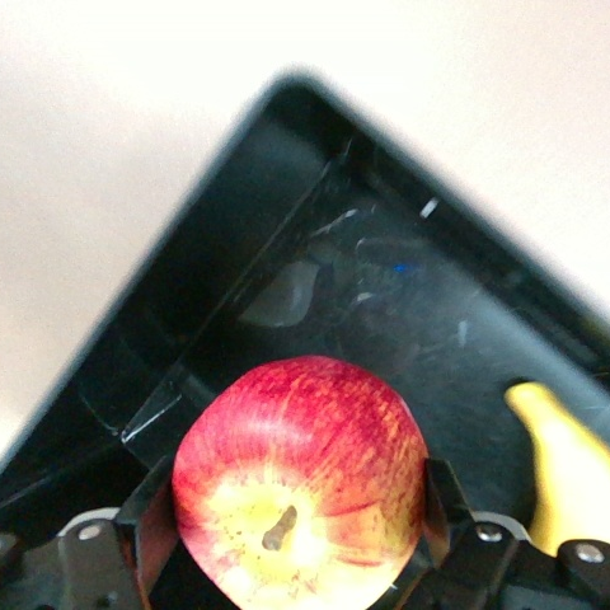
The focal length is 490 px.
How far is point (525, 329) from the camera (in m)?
0.25
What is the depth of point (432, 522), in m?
0.14
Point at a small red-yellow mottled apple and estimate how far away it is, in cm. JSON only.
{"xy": [296, 477], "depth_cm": 11.7}
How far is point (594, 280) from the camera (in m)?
0.24
